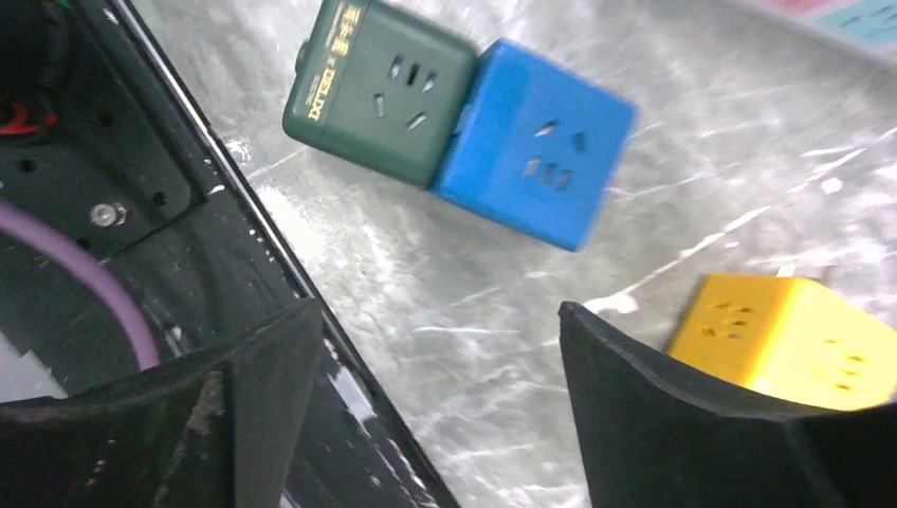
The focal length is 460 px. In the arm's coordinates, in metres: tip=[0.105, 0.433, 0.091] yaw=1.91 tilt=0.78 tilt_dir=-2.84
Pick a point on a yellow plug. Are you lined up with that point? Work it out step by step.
Yellow plug: at (773, 333)
Spot straight below the gripper: (439, 275)
Gap right in the image ≈ 0.132 m
Gap up in the image ≈ -0.016 m
Image right, in the arm's axes = (cos(yaw), sin(yaw)) = (cos(1.91), sin(1.91)) = (-0.333, 0.943)
Image up, in the arm's axes = (-sin(yaw), cos(yaw)) = (-0.943, -0.333)
Move = gap right · image right + gap up · image up = 0.132 · (-0.333, 0.943) + (-0.016) · (-0.943, -0.333) = (-0.029, 0.130) m
Target = tip + move = (0.105, 0.433) + (-0.029, 0.130) = (0.076, 0.563) m
Length of the move = √((-0.029)² + 0.130²) = 0.133 m
Lined up (within 0.02 m)? 0.133 ≥ 0.02, so no
